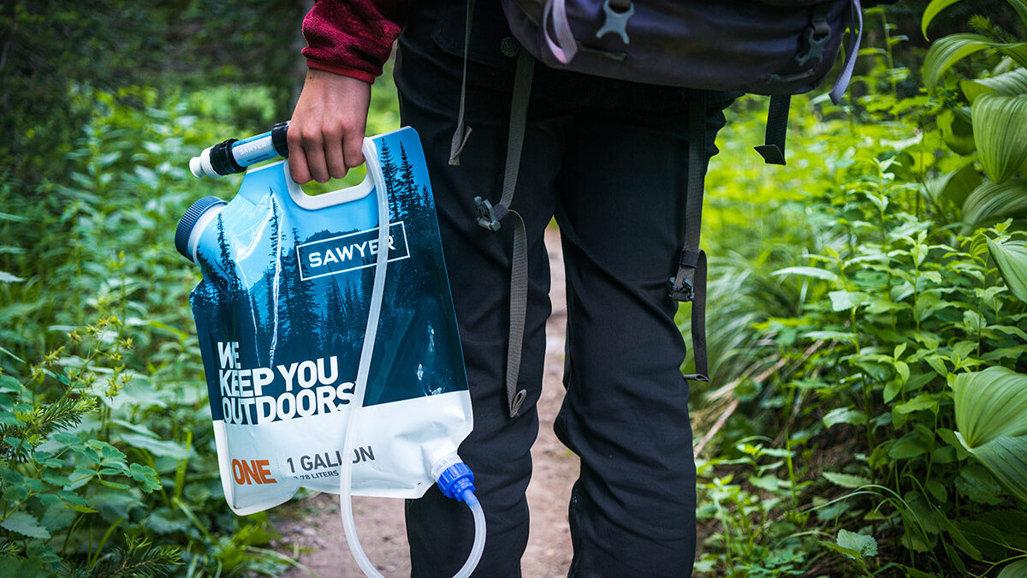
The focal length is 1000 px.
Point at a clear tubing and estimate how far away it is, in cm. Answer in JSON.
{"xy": [358, 402], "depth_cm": 108.2}
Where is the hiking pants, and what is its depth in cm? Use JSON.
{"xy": [609, 310], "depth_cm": 110.9}
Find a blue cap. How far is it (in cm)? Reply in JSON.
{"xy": [191, 223], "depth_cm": 111.3}
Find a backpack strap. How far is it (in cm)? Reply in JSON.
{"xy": [520, 235], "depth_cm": 108.0}
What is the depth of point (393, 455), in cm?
109.2
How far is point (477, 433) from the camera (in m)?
1.114
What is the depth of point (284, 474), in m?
1.089
